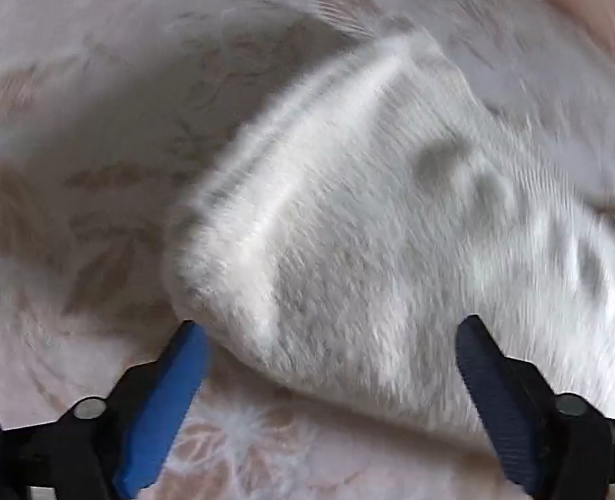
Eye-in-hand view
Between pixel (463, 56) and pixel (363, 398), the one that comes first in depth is pixel (363, 398).
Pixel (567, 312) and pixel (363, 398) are 15.2 centimetres apart.
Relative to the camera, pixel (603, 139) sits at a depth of 44.2 centimetres.
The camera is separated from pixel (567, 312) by 22.4 centimetres.
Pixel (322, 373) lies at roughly 15.9 centimetres from the camera.
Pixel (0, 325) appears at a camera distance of 13.3 centimetres.
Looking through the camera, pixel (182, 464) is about 14.3 centimetres away.
